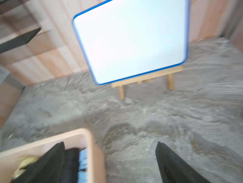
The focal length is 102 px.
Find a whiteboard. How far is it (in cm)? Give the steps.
Location: (132, 42)
Edges: (81, 48), (188, 21)
Size in pixels = √((188 - 81)² + (48 - 21)²) = 110 px
Real size ≈ 30.4 cm
Depth = focal length × real size / size in pixels = 102 × 30.4 / 110 = 28.2 cm
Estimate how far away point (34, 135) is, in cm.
46.4
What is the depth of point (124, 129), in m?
0.352
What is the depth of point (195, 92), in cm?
34.5
